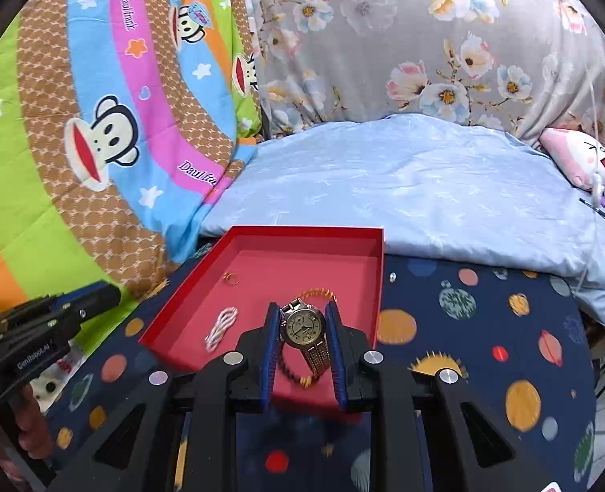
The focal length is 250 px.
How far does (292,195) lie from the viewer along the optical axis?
0.488 m

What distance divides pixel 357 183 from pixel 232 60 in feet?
2.386

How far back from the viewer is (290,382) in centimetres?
21.7

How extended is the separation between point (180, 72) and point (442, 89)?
94.7 centimetres

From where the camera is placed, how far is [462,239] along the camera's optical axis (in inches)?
11.94

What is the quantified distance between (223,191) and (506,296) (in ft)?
1.920

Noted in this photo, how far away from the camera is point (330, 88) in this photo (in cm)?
90.9

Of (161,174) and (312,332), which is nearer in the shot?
(312,332)

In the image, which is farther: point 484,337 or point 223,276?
point 223,276

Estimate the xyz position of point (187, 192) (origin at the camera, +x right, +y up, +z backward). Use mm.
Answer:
(-252, 118, -499)

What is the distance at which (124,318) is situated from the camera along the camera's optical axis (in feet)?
1.065

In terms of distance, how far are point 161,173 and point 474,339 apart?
65.4cm

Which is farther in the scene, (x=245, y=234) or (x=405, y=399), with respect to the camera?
(x=245, y=234)

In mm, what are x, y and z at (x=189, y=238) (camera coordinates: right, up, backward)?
(-220, 15, -452)

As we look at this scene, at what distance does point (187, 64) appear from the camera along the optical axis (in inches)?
22.36

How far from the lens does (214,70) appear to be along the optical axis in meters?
0.625

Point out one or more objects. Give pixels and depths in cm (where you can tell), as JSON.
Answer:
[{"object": "gold watch", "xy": [304, 327], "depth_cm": 11.8}, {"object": "white twisted cord", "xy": [220, 327]}, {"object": "small ring", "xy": [230, 278]}, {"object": "red tray", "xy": [376, 269]}]

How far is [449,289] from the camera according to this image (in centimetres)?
27.8
